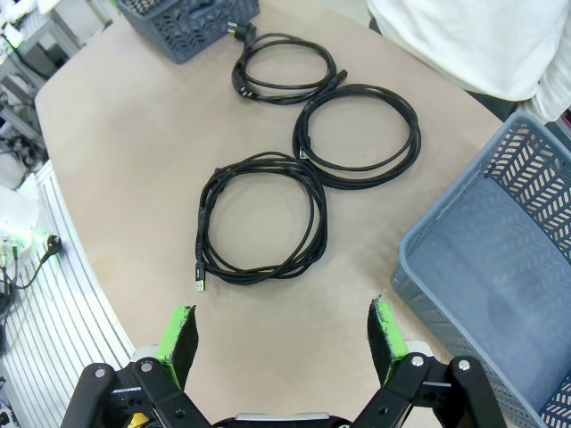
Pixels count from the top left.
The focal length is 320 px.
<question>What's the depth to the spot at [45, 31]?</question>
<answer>about 1085 mm</answer>
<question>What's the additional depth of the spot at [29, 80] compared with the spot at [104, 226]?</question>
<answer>about 905 mm</answer>
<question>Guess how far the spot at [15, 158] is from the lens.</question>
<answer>about 1632 mm</answer>
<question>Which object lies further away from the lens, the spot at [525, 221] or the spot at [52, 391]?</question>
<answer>the spot at [52, 391]</answer>
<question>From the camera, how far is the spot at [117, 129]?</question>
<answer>about 501 mm</answer>
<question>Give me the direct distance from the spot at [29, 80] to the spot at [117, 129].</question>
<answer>about 1630 mm</answer>
